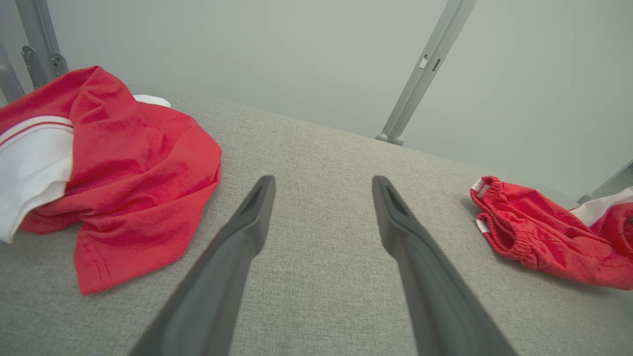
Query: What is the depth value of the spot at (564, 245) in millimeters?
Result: 281 mm
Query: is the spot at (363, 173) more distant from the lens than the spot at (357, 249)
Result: Yes
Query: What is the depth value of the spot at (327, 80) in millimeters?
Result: 696 mm
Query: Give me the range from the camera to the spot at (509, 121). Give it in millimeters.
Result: 781 mm
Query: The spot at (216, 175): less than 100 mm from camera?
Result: No
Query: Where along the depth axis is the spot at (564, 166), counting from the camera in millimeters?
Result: 893 mm
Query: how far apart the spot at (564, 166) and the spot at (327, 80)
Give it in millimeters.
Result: 977 mm
